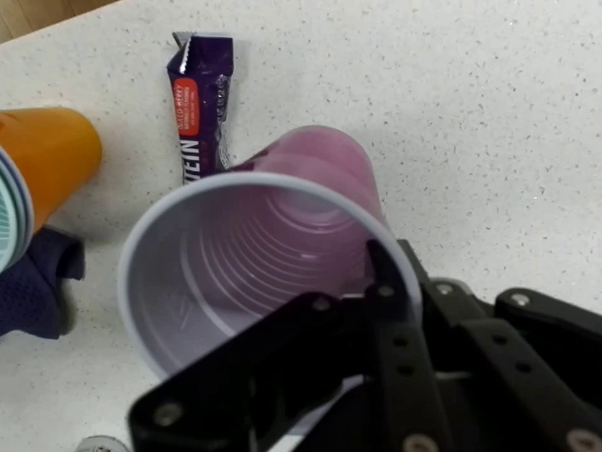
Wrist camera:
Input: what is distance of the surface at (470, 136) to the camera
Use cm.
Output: 33 cm
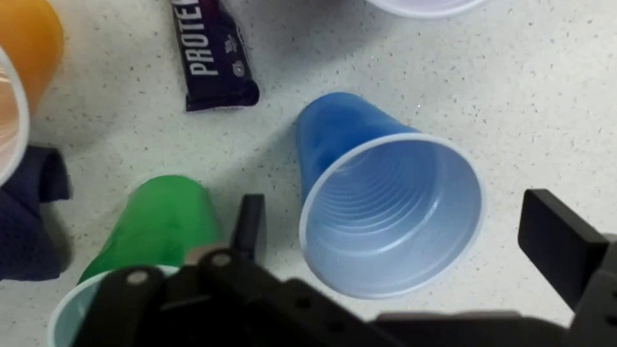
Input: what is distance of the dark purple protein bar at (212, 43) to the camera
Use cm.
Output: 26 cm
